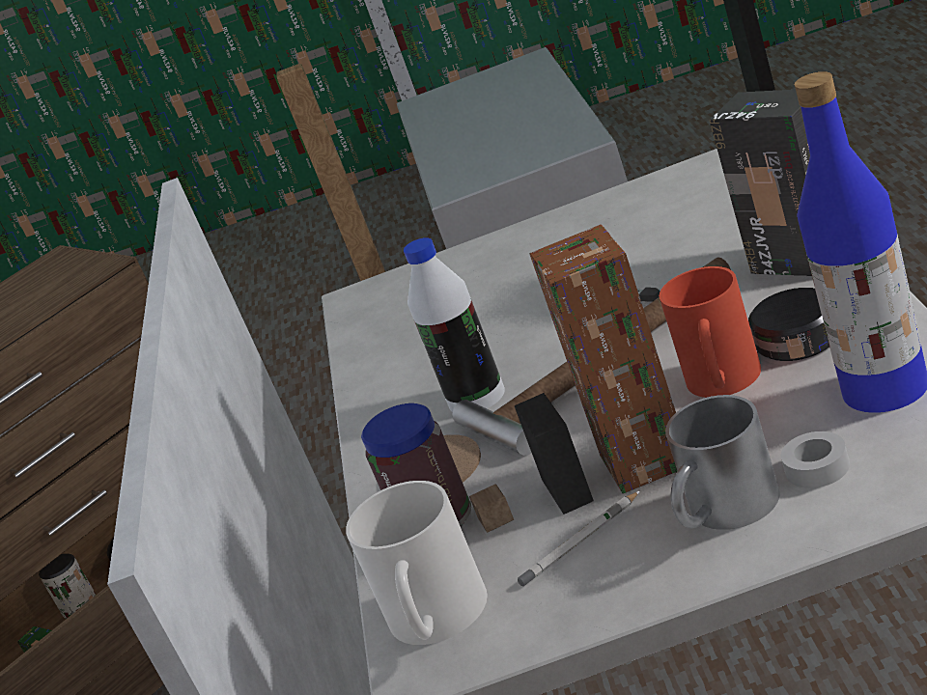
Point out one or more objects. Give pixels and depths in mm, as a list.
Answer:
- mug (723, 470): 1193 mm
- jar (413, 453): 1301 mm

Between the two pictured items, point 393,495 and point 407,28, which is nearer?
point 393,495

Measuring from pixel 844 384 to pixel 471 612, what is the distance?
386 millimetres

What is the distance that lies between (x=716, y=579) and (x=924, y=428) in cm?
23.5

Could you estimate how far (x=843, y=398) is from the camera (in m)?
1.322

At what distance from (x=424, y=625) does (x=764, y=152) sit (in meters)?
0.604

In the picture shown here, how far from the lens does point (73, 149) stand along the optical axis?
15.661ft

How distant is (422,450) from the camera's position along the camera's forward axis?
1.303m

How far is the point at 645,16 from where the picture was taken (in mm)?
4617

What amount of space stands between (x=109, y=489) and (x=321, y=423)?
0.745 meters

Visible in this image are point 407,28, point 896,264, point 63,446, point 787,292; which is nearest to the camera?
point 896,264

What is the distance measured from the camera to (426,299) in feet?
4.802

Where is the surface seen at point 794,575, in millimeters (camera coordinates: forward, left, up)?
(1153, -258, -178)

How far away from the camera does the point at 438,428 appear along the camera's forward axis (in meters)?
1.328

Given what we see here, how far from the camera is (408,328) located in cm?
173.9

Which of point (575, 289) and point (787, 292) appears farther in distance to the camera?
point (787, 292)

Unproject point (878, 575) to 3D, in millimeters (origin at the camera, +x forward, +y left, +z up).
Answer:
(2443, -685, -377)

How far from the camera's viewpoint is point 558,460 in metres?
1.293
